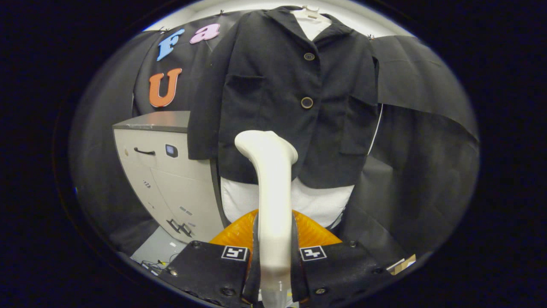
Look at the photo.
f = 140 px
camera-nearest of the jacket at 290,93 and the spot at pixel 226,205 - The jacket at 290,93
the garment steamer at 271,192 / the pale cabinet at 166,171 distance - 0.39 meters
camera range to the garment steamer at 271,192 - 0.11 meters
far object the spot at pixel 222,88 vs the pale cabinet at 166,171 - The pale cabinet at 166,171
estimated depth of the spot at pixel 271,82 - 0.22 meters
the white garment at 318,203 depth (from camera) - 0.30 meters
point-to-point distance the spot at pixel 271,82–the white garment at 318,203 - 0.31 meters
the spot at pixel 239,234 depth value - 0.09 meters
